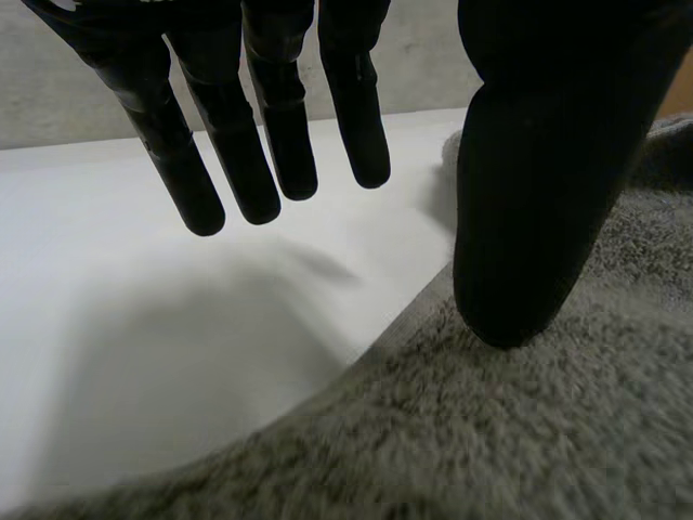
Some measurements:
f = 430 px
From the lens, the point at 42,157 is about 46.1 cm away.
In this image, the depth of the point at 81,81 is roughly 51.5 cm.
Comparing the point at 450,35 with the point at 29,52, the nearer to the camera is the point at 29,52.
The straight-line distance between the point at 29,52 and the point at 81,81 is 5.4 cm.
A string stretched from the point at 450,35 to the point at 471,75 would measure 9.3 cm.
